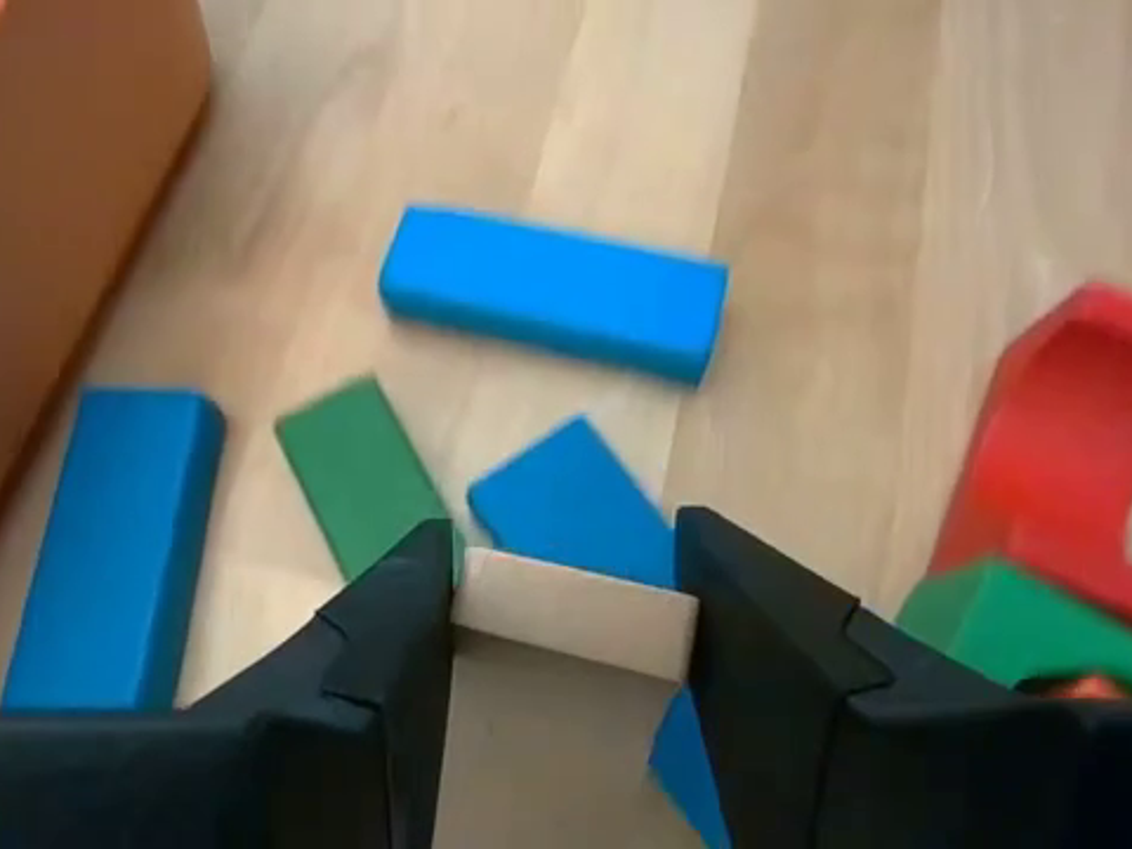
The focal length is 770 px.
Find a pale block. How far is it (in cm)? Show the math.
Position in the image: (574, 619)
Endpoints: (461, 588), (693, 641)
Apparent size = √((693 - 461)² + (641 - 588)²) = 238 px
True size ≈ 2.8 cm
Depth = focal length · true size / apparent size = 770 · 2.8 / 238 = 9.1 cm
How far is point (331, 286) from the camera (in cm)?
19.2
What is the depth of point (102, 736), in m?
0.04
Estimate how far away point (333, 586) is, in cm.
16.4
